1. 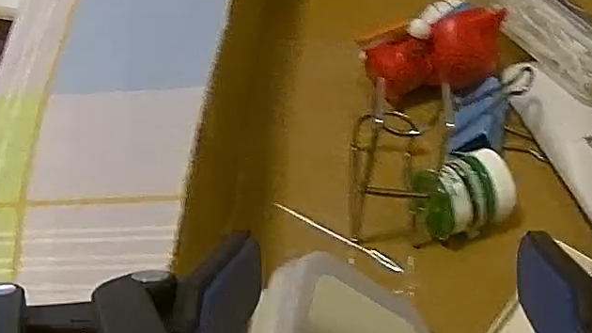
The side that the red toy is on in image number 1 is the right.
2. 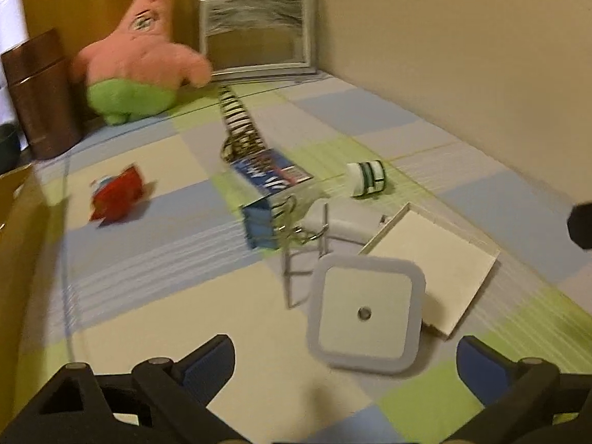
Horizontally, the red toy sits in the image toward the left.
